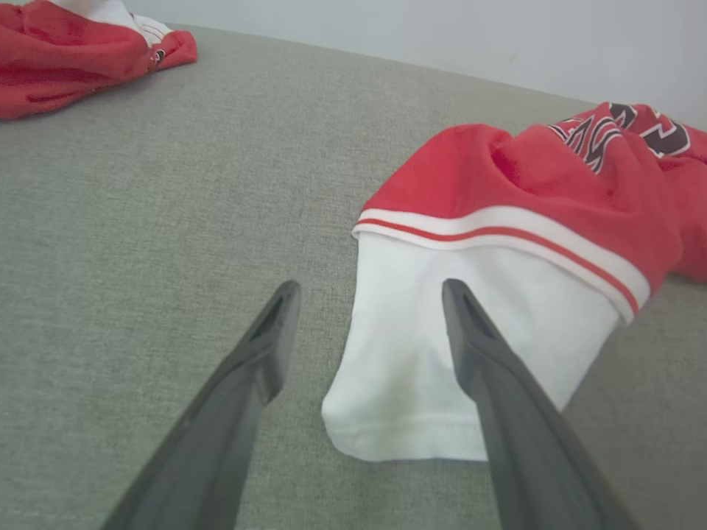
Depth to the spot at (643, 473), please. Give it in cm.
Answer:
About 13.9 cm
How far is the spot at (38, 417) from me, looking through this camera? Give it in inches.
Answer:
About 4.9 in
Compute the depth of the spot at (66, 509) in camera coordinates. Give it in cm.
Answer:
About 11.0 cm
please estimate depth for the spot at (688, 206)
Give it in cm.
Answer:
About 19.3 cm
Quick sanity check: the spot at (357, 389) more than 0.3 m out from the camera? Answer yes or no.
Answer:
No
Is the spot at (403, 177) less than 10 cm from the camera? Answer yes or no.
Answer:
No
